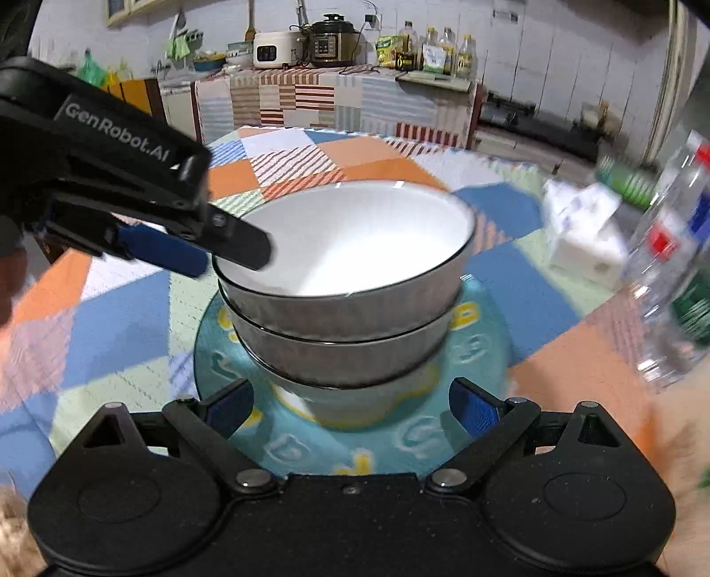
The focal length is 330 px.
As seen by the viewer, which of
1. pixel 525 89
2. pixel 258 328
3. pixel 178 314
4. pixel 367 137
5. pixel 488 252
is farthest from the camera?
pixel 525 89

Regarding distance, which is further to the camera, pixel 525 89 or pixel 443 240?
pixel 525 89

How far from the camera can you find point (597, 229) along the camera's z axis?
10.70 inches

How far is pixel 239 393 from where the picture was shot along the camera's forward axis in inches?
4.64

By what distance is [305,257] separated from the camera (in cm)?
16.7

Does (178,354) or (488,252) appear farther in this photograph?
(488,252)

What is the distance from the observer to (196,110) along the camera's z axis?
52.88 inches

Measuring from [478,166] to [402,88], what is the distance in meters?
0.811

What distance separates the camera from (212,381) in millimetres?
182

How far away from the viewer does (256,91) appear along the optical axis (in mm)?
1205

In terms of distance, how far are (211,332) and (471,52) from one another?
1640 mm

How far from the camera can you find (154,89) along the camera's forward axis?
51.6 centimetres

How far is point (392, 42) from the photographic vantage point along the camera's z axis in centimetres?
117.5

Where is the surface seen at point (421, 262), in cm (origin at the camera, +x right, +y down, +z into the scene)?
(3.3, -2.1, 15.0)

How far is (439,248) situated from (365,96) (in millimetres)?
1253

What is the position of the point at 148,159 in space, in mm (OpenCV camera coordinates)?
(-51, -37, 65)

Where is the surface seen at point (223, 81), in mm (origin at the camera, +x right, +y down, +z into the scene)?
(-594, -1066, 1200)

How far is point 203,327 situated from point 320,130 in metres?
0.529

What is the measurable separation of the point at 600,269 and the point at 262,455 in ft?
1.168

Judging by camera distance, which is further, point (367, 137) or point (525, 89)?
point (525, 89)

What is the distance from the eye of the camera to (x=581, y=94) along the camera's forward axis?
40.41 inches

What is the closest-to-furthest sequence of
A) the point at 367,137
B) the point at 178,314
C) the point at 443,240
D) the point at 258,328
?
the point at 258,328
the point at 443,240
the point at 178,314
the point at 367,137

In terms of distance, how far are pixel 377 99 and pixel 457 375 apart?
1.242 m
